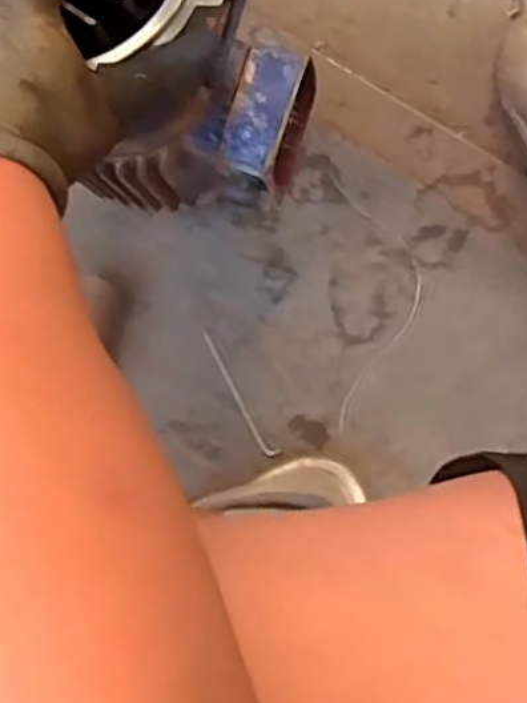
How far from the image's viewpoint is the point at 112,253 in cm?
82.3

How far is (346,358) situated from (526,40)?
0.373 meters

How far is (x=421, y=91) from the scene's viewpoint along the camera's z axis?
2.709ft

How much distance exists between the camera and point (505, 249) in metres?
0.802

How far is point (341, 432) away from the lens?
799 millimetres

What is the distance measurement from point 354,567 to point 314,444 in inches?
19.12

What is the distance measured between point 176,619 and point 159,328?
637mm

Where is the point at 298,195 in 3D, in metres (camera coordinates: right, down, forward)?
(0.037, -0.163, 0.822)

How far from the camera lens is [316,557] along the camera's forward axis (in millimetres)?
324

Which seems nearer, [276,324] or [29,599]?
[29,599]

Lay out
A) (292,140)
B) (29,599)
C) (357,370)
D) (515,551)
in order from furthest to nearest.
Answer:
(357,370)
(292,140)
(515,551)
(29,599)

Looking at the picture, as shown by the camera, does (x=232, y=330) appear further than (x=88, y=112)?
Yes

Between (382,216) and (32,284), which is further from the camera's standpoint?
(382,216)

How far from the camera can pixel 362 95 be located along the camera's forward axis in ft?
2.702

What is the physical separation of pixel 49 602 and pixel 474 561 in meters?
0.199

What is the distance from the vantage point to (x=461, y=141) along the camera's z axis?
2.671 feet

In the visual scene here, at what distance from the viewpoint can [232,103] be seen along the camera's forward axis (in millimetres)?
558

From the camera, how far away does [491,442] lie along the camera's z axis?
794 mm

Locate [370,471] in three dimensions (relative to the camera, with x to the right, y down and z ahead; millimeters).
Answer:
(104, 112, 795)

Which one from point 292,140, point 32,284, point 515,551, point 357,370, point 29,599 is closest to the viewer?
point 29,599

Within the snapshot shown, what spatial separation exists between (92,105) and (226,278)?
1.529ft

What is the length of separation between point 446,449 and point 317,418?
12.8 centimetres

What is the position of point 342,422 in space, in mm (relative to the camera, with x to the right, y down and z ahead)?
(78, 66, 799)
